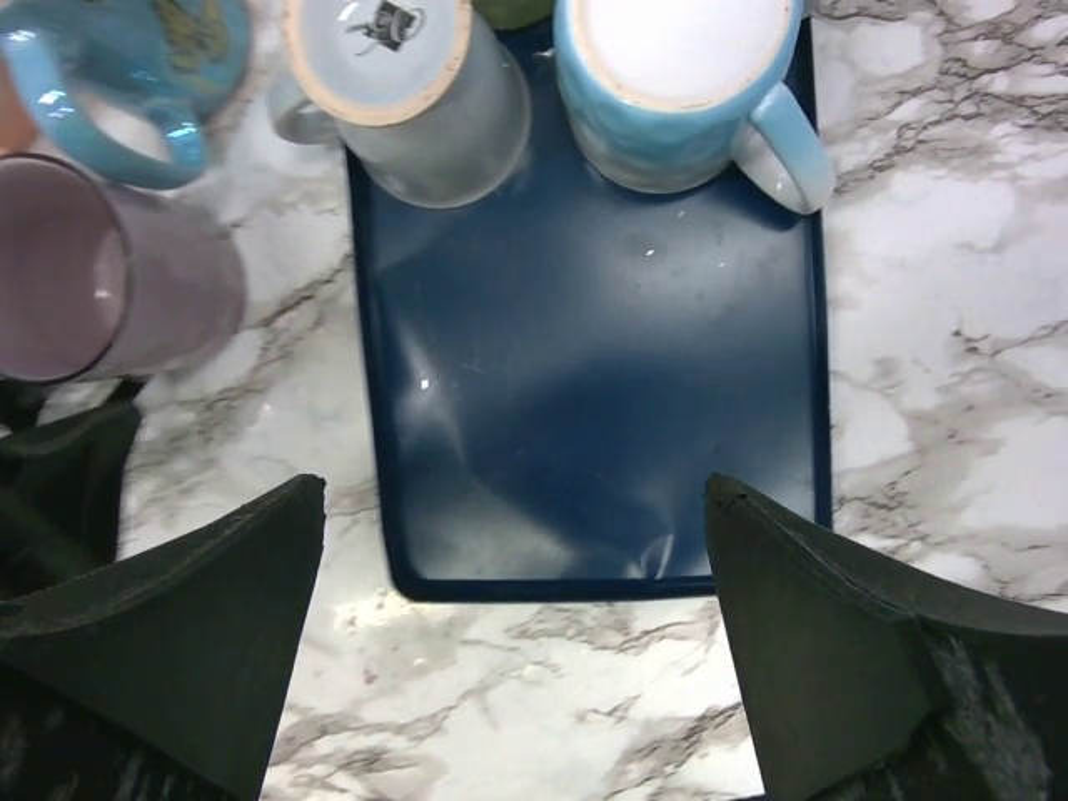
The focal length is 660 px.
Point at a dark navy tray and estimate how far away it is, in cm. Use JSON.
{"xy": [588, 346], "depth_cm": 31.4}
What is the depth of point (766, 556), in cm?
10.7
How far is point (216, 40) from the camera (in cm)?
29.1
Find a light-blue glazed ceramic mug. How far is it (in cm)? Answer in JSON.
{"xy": [673, 90], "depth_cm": 21.5}
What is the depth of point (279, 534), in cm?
12.3
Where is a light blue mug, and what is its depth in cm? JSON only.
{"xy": [164, 59], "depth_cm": 27.1}
